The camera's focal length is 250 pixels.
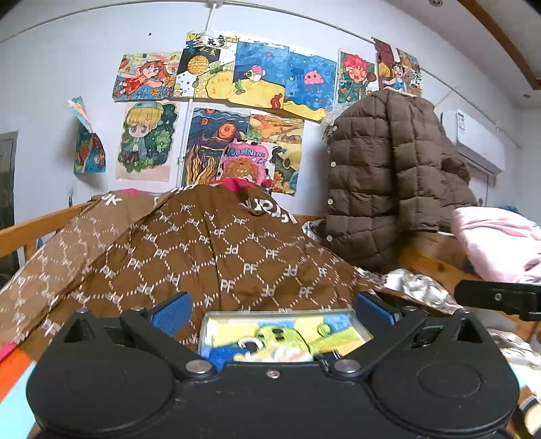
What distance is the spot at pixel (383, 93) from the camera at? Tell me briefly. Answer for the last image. 31.0 inches.
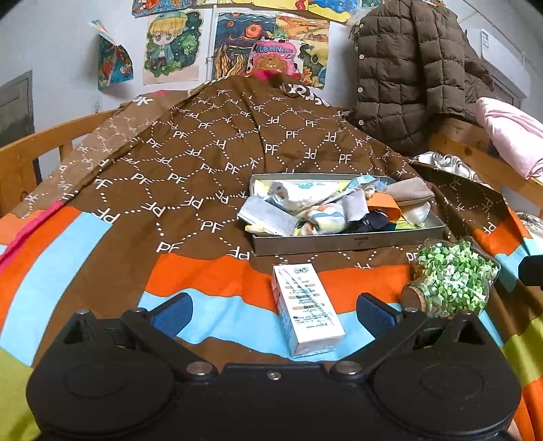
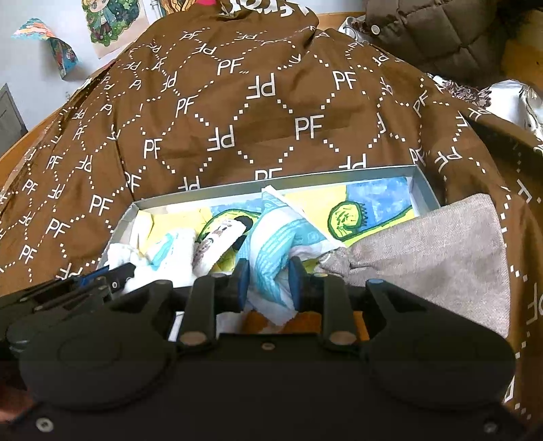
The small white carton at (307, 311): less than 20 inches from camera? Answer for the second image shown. yes
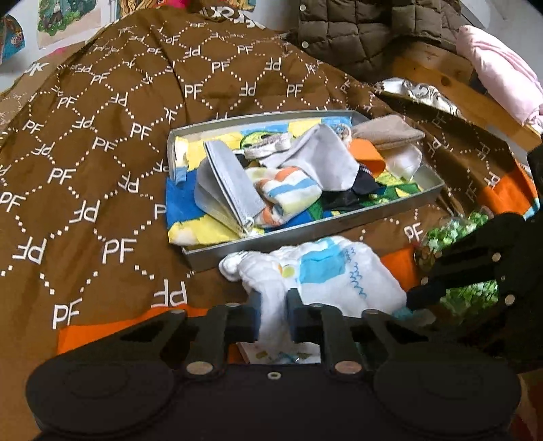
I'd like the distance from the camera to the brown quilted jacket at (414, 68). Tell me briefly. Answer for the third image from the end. Depth: 25.5 inches.
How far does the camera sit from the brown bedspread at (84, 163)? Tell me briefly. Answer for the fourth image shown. 9.3 inches, roughly.
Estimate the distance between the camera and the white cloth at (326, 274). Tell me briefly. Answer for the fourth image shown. Depth: 7.6 inches.
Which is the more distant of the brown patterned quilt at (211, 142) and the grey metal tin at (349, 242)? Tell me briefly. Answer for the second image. The brown patterned quilt, I'd say.
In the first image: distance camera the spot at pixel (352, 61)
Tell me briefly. It's roughly 44.0 inches from the lens.
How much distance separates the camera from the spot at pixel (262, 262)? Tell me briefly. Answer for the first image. Estimated at 24.9 inches.
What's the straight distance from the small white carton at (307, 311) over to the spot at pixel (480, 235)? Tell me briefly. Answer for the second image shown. 14.3 inches
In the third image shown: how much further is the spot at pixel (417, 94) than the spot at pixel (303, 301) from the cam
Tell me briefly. Something like 8.2 inches.
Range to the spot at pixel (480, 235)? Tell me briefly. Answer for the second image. Roughly 13.9 inches from the viewpoint.
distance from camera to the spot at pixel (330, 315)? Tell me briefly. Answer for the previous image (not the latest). Around 2.8 inches.
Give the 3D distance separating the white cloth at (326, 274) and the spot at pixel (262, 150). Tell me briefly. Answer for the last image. I'd say 7.6 inches.
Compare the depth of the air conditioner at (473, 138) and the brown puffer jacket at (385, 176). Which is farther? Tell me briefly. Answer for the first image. The air conditioner.
